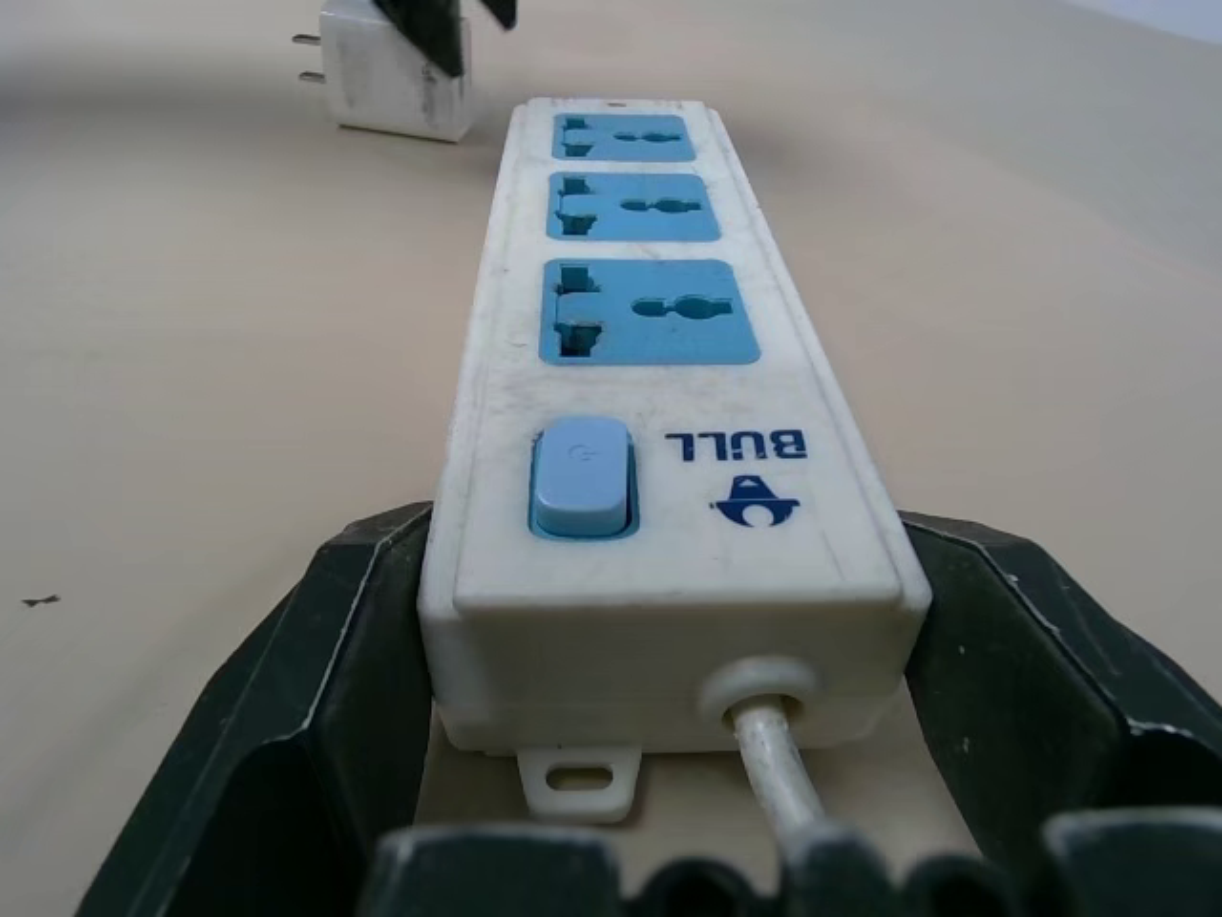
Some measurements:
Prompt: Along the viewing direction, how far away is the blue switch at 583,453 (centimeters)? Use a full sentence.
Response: The blue switch at 583,453 has a depth from the camera of 8.5 centimeters.

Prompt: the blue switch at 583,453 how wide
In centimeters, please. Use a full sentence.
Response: The blue switch at 583,453 measures 1.0 centimeters across.

